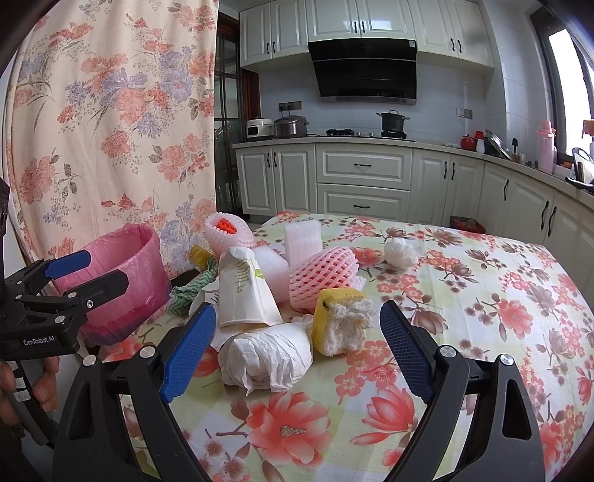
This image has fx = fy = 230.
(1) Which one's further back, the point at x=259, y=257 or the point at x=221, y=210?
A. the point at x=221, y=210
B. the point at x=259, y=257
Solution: A. the point at x=221, y=210
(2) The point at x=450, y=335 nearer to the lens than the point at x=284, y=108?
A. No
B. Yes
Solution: B. Yes
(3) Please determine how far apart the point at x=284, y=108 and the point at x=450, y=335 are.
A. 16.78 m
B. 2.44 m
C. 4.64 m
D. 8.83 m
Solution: B. 2.44 m
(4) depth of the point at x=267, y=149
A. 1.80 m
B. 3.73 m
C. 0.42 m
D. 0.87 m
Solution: A. 1.80 m
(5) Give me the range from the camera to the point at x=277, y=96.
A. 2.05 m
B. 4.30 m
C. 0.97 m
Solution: A. 2.05 m
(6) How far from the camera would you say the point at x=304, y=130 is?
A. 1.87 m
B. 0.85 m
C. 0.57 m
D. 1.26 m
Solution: A. 1.87 m
